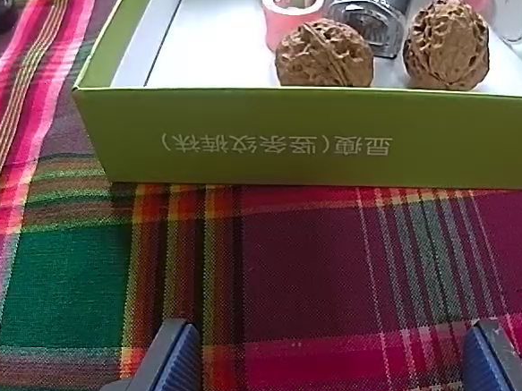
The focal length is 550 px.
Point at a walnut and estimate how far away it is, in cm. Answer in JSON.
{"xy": [319, 50], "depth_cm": 15.5}
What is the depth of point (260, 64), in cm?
18.6
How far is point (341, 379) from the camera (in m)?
0.120
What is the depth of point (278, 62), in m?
0.162
